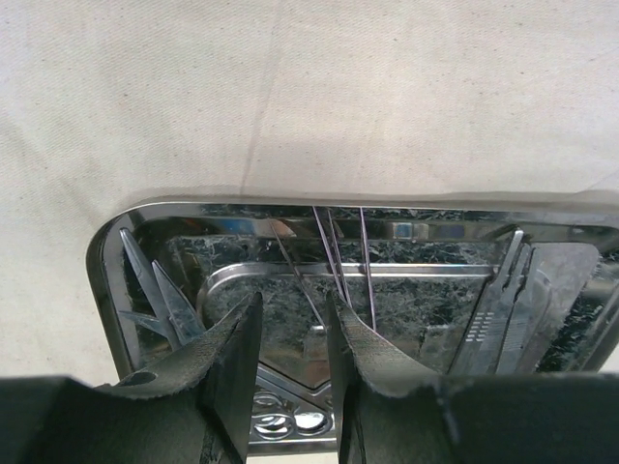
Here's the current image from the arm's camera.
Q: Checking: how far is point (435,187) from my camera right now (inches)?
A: Roughly 5.8in from the viewpoint.
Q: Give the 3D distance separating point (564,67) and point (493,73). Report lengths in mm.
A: About 25mm apart.
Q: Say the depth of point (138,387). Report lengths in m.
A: It's about 0.063m away.
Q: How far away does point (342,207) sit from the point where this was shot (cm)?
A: Around 14.6cm.
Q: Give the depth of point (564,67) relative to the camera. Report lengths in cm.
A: Close to 12.7cm.
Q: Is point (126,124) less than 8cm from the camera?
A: nope
